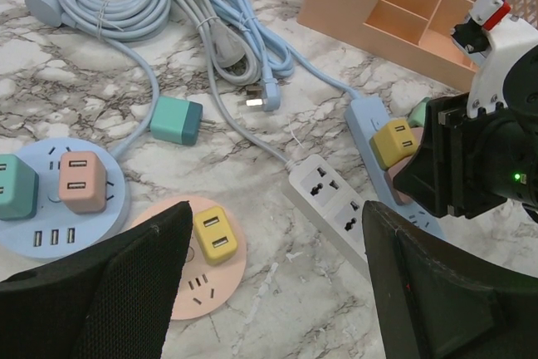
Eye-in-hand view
Quick one: depth of the white power strip at 319,192?
(A) 3 in
(B) 32 in
(C) 7 in
(D) 15 in
(D)
What lateral offset separates the teal plug at 4,196 from the gripper's fingertips?
(A) 8 in to the left
(B) 8 in to the right
(A)
how far forward must the claw go to be level with the yellow plug at 217,240
(A) 1 in
(B) 2 in
(B)
Which side of the fingers is the yellow plug at 217,240 on, and how far over?
(A) 2 in to the right
(B) 2 in to the left
(B)
is the white power strip at 319,192 more right than the gripper fingers
(A) No
(B) Yes
(B)
